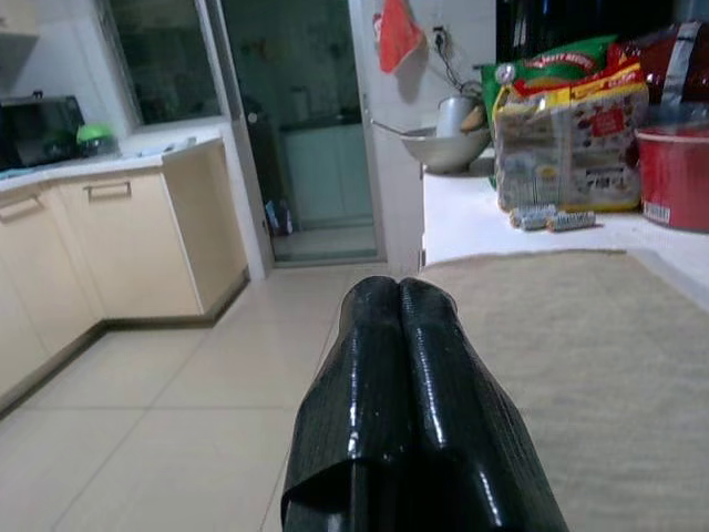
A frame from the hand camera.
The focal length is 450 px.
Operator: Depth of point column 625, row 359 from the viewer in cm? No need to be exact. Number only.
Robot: 25
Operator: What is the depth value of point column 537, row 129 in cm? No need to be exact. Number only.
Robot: 47
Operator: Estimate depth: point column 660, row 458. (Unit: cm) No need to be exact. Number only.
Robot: 19
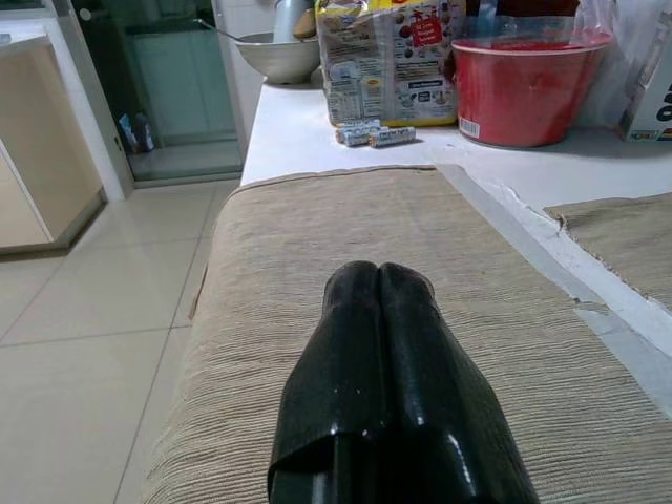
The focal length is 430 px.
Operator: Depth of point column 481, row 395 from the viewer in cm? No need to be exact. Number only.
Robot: 6
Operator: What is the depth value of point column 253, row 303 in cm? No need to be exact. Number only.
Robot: 22
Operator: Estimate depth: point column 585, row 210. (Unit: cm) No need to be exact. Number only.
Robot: 29
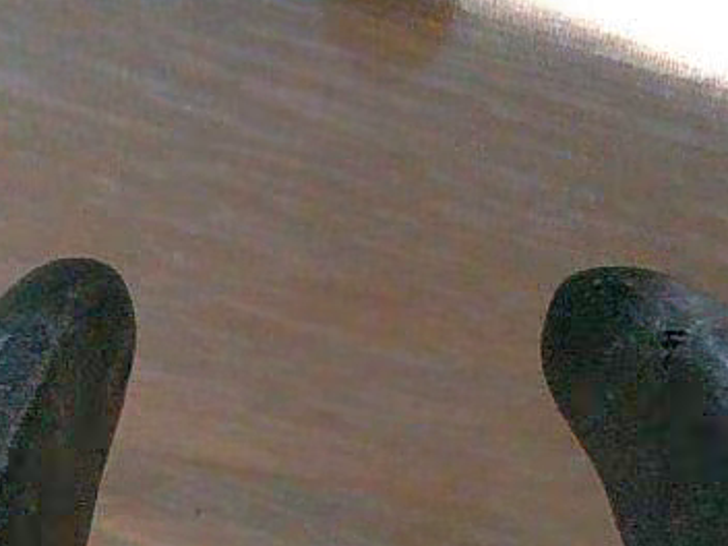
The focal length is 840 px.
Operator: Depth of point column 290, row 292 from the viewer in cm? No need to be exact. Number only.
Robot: 17
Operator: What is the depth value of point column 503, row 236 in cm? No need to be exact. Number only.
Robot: 16
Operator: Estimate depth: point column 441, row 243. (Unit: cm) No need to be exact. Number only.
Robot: 16
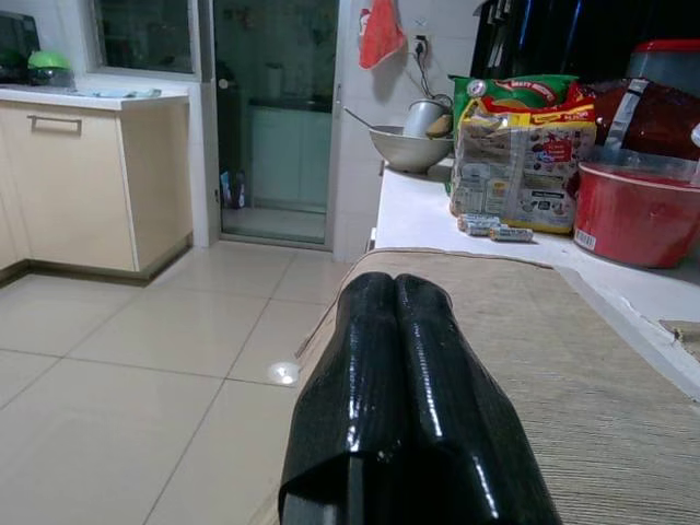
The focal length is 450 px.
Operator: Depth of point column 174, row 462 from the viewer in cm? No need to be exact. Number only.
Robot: 102
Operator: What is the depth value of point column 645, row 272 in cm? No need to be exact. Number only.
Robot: 43
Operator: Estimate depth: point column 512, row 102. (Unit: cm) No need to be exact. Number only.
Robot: 56
